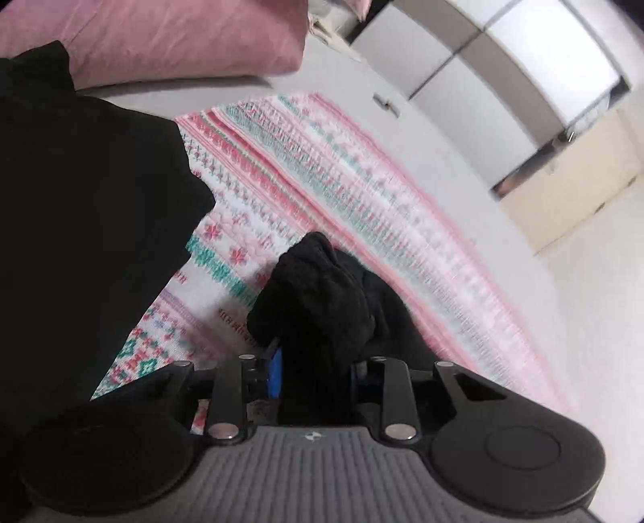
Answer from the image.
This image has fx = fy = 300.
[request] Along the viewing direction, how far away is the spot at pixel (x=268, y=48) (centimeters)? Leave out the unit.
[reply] 32.4
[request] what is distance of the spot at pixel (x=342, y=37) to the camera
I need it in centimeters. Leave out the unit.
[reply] 167.7
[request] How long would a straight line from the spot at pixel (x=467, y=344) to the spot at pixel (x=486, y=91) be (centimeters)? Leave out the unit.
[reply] 194.7
